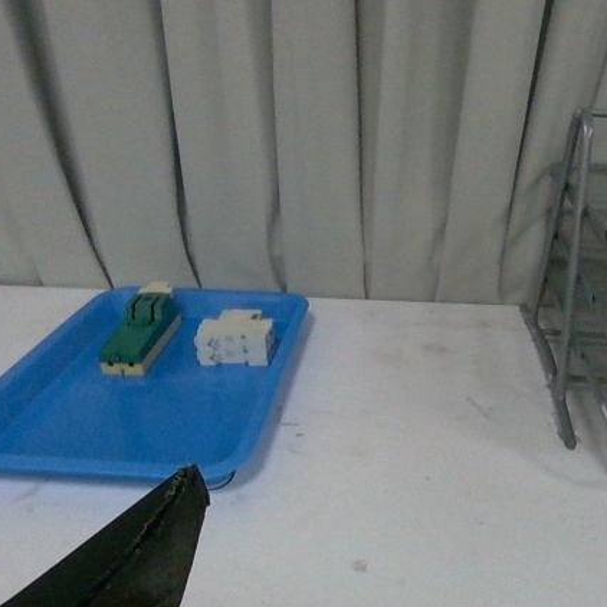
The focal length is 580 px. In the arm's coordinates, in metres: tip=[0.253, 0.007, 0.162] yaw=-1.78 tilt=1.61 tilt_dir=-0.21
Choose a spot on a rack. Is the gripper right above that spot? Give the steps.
Rack: pixel (574, 275)
Where the gripper would land: below the picture
Error right in the picture ≈ 0.168 m
Error up in the picture ≈ 0.392 m
Picture right, in the arm's axes = (cos(yaw), sin(yaw)) = (cos(-1.78), sin(-1.78)) = (-0.208, -0.978)
Picture up, in the arm's axes = (-sin(yaw), cos(yaw)) = (0.978, -0.208)
Move = error right × picture right + error up × picture up = 0.168 × (-0.208, -0.978) + 0.392 × (0.978, -0.208) = (0.348, -0.246) m
New position = tip + move = (0.253, 0.007) + (0.348, -0.246) = (0.601, -0.239) m
Length of the move = √(0.348² + (-0.246)²) = 0.426 m
Lined up (within 0.02 m)? 0.426 ≥ 0.02, so no
